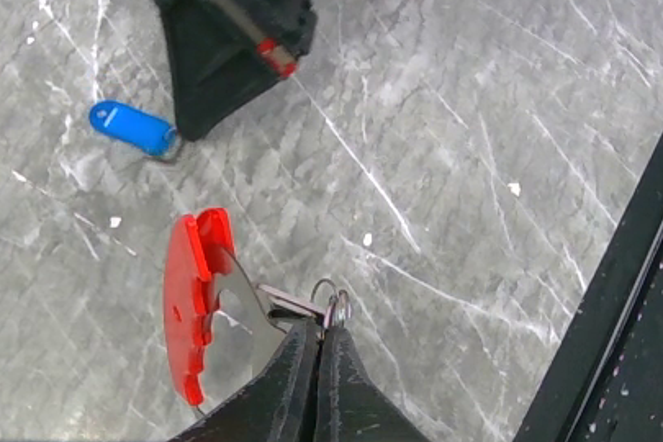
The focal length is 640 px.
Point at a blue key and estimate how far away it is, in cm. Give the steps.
Position in the image: (113, 120)
Opposite edges: (91, 108), (172, 144)
Size in the image = sqrt((172 - 91)**2 + (144 - 108)**2) = 89 px
Real size ~ 4.9 cm
Depth = focal length * real size / size in the image = 640 * 4.9 / 89 = 35.2 cm
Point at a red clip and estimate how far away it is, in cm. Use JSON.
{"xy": [190, 300], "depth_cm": 21.0}
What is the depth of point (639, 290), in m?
0.418
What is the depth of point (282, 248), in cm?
36.8
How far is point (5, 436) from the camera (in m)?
0.311
